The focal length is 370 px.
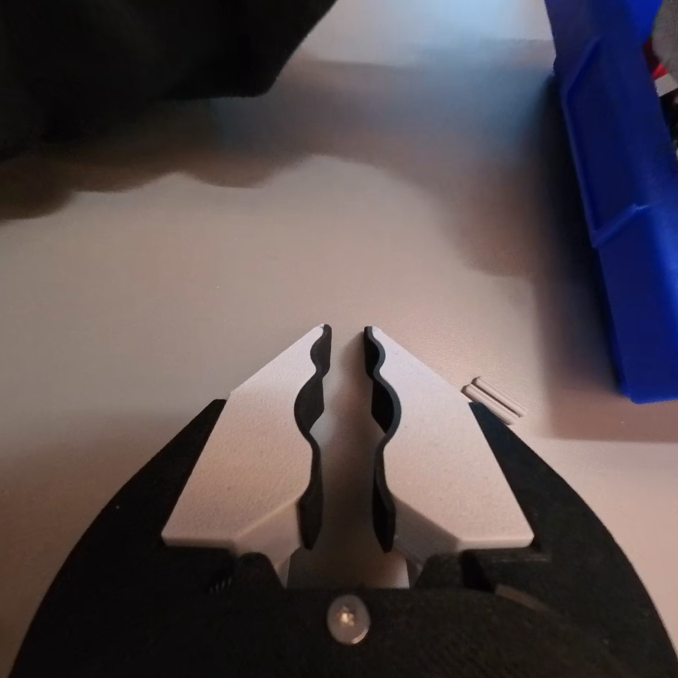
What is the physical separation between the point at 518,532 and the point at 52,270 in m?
0.196

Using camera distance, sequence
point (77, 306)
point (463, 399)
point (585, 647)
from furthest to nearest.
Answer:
point (77, 306) → point (463, 399) → point (585, 647)

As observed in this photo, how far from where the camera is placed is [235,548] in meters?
0.060

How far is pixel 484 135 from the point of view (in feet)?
0.641

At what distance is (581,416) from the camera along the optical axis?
0.145 meters

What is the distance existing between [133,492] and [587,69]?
215mm

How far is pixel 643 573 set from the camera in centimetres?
12.6

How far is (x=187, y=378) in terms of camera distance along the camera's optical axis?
0.489 feet

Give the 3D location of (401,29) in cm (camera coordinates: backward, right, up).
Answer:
(-22.1, 3.6, 17.4)

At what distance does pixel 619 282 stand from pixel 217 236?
163mm

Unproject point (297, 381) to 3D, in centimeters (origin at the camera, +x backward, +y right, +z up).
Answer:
(-10.0, -1.1, -1.2)

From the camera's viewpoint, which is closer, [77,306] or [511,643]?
[511,643]

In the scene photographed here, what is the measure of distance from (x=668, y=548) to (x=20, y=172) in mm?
316

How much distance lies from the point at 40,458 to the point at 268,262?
0.116 m

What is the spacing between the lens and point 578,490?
0.444 ft

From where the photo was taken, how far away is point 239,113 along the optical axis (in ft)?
0.646

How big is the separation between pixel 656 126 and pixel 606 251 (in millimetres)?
43

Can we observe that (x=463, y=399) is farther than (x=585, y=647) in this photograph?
Yes

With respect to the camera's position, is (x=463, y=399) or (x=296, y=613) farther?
(x=463, y=399)

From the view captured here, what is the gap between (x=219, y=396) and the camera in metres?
0.147

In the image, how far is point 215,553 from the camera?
0.060 metres

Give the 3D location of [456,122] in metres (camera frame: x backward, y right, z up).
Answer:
(-0.198, 0.061, 0.111)

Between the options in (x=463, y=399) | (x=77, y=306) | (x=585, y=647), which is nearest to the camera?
(x=585, y=647)
